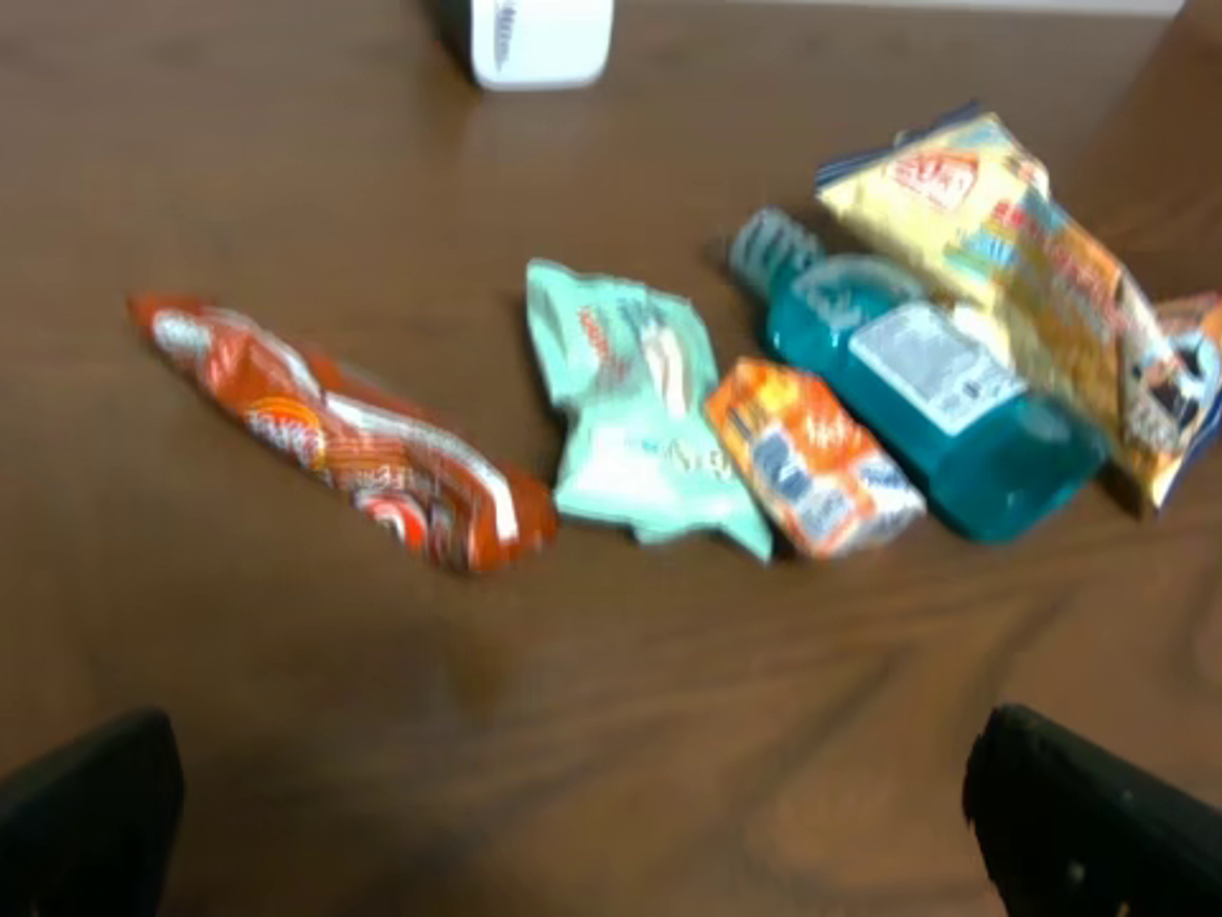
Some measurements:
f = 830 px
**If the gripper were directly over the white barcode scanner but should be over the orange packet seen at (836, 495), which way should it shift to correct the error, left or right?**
Right.

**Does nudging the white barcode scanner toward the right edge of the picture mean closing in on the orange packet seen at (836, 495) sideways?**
Yes.

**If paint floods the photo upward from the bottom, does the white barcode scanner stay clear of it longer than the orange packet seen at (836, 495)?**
Yes.

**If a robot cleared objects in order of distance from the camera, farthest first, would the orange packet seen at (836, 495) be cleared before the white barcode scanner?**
No.

